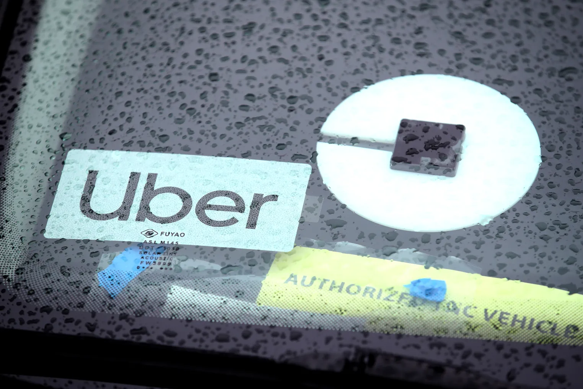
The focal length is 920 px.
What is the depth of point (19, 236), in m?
0.527
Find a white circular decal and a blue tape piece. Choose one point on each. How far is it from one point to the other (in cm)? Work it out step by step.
White circular decal: at (425, 193), depth ≈ 51.1 cm
Blue tape piece: at (123, 270), depth ≈ 50.4 cm
Gap in the image plane ≈ 17.2 cm
Depth gap = 51.1 − 50.4 = 0.7 cm
Total distance = √(gap in the image plane² + depth gap²) = √(17.2² + 0.7²) = 17.2 cm
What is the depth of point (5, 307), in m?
0.505
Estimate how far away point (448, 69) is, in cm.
55.5
